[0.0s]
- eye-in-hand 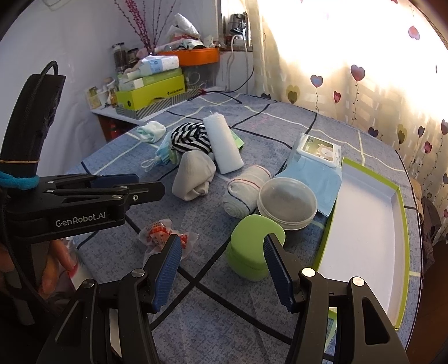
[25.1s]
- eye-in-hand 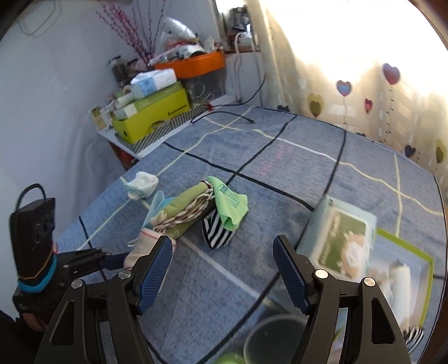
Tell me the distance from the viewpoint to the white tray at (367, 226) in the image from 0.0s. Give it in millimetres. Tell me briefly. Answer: About 213 millimetres.
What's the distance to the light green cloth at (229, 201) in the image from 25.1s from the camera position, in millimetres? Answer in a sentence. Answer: That's 262 millimetres.
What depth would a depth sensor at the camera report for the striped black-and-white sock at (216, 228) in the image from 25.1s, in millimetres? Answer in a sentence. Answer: It's roughly 245 millimetres from the lens.
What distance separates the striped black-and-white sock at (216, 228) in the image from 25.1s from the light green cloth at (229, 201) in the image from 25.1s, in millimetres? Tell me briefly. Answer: approx 45 millimetres
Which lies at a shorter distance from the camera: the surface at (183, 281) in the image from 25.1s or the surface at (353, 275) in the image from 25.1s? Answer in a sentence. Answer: The surface at (353, 275) in the image from 25.1s is nearer the lens.
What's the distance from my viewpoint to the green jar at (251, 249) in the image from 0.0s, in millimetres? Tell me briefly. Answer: About 146 millimetres from the camera.
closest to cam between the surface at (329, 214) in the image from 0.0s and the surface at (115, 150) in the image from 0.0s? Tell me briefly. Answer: Looks like the surface at (329, 214) in the image from 0.0s.
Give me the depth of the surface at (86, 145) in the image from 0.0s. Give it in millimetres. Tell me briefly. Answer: Roughly 917 millimetres.
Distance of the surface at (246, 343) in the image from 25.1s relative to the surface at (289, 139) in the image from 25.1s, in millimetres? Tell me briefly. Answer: Straight line: 411 millimetres.
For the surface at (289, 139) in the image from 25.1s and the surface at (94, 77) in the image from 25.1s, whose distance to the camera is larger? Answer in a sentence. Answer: The surface at (94, 77) in the image from 25.1s lies farther out.
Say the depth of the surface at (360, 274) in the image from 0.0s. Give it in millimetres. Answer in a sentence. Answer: I'd say 159 millimetres.
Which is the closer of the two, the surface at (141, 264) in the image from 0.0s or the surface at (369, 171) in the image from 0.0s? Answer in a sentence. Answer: The surface at (141, 264) in the image from 0.0s is closer.
